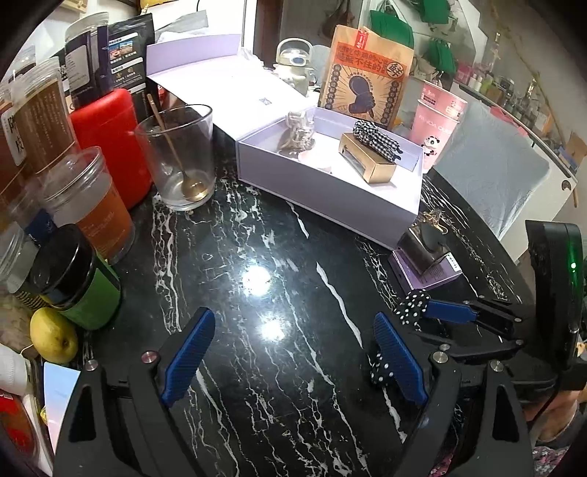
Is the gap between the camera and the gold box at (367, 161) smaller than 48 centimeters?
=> Yes
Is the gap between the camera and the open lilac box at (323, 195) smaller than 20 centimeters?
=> No
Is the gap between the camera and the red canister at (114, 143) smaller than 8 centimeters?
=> No
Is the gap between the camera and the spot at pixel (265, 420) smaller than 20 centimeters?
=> Yes
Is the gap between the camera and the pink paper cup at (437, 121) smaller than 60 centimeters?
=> Yes
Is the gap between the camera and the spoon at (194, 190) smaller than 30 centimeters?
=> Yes
